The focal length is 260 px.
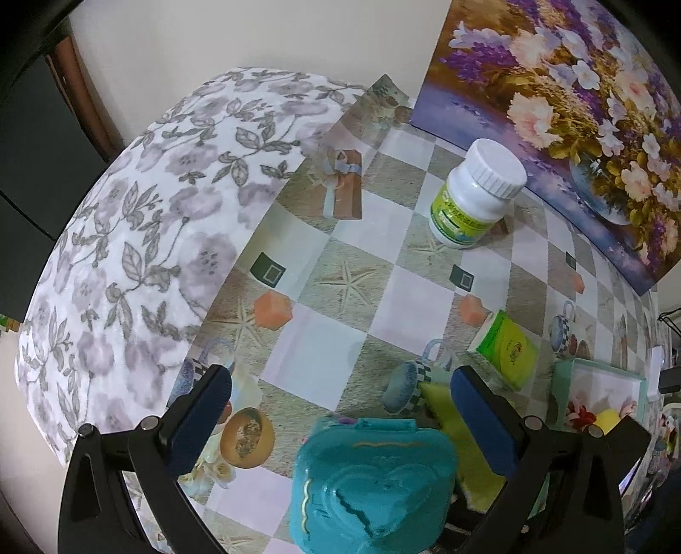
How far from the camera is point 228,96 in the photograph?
30.6 cm

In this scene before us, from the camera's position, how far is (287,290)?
20.9 cm

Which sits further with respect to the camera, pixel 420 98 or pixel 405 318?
pixel 420 98

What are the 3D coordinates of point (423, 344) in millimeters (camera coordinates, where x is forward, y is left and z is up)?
(208, -70, -43)

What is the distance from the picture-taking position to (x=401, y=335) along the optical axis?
20.9 centimetres

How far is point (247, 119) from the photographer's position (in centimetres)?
28.4

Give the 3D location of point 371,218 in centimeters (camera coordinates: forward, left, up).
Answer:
(24.1, -3.1, 7.0)

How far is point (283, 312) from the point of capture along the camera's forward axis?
0.666 feet

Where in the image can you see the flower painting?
[575,107]

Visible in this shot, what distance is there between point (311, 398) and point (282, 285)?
92 mm

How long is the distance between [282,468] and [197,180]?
298 mm

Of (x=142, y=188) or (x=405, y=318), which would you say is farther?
(x=142, y=188)

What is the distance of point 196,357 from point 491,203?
0.835 feet

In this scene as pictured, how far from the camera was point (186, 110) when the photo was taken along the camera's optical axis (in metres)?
0.29

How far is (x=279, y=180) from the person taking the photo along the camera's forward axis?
250mm

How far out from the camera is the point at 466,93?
0.23m

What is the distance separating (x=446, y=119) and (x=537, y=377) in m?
0.33

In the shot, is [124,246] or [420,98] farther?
[420,98]

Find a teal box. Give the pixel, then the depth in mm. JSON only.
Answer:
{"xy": [370, 477], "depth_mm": 95}
